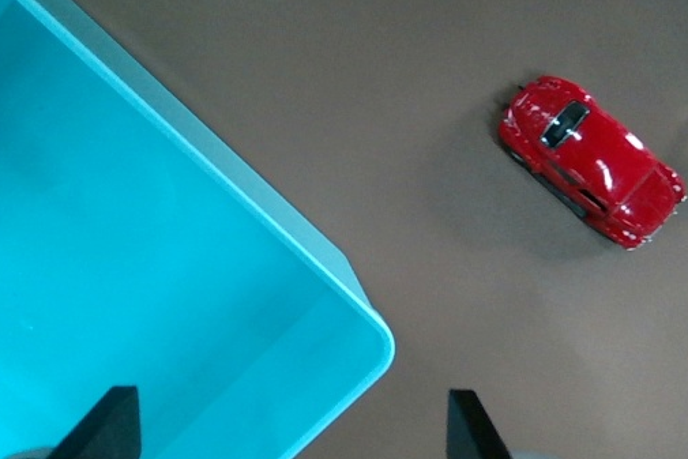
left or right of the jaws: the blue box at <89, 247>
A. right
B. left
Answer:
B
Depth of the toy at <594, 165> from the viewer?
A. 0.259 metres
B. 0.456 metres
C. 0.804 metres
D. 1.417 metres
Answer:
A
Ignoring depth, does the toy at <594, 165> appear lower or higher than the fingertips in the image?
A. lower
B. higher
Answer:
B
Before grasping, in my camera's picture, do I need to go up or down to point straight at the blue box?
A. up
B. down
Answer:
A
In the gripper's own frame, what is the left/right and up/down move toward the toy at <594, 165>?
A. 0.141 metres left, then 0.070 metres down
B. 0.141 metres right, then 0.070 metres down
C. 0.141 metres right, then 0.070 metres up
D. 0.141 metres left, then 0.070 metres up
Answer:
C
